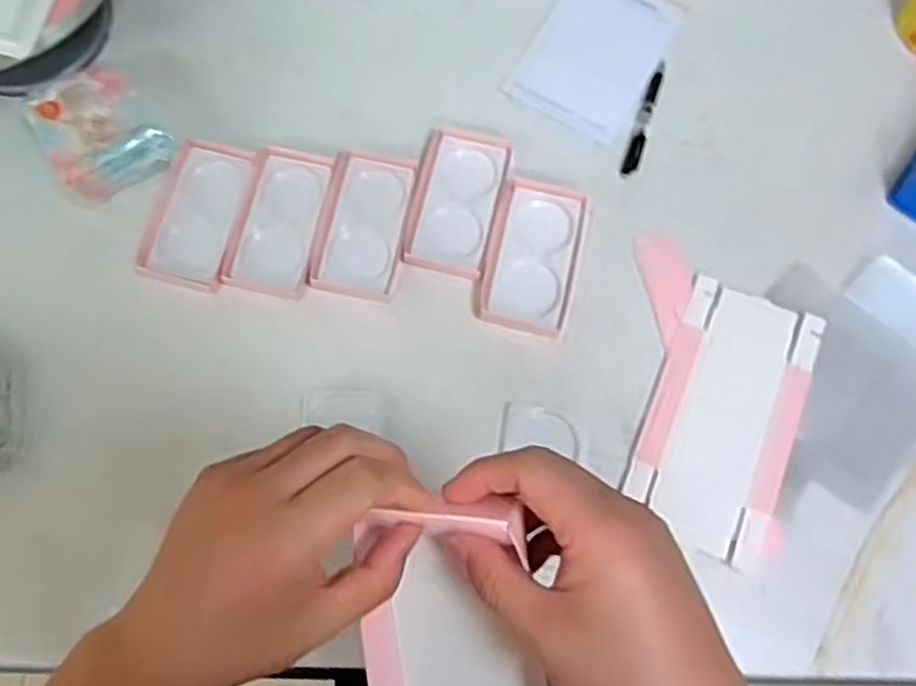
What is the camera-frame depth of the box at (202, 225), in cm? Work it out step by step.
Opposite edges: (216, 145), (172, 282)
Physical size across the view ≈ 14.1 cm
Size in the image = √((216 - 172)² + (282 - 145)²) = 144 px
Focal length ≈ 790 px
Depth = focal length · physical size / size in the image = 790 · 14.1 / 144 = 77.4 cm
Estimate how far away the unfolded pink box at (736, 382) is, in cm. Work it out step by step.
Opposite edges: (646, 237), (745, 566)
Physical size across the view ≈ 31.3 cm
Size in the image = √((745 - 646)² + (566 - 237)²) = 344 px
Depth = focal length · physical size / size in the image = 790 · 31.3 / 344 = 71.9 cm
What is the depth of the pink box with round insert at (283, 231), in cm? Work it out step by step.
Opposite edges: (293, 150), (258, 292)
Physical size across the view ≈ 14.5 cm
Size in the image = √((293 - 258)² + (292 - 150)²) = 146 px
Depth = focal length · physical size / size in the image = 790 · 14.5 / 146 = 78.5 cm
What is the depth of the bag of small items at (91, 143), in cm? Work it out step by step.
Opposite edges: (65, 80), (126, 189)
Physical size across the view ≈ 12.4 cm
Size in the image = √((126 - 65)² + (189 - 80)²) = 125 px
Depth = focal length · physical size / size in the image = 790 · 12.4 / 125 = 78.4 cm
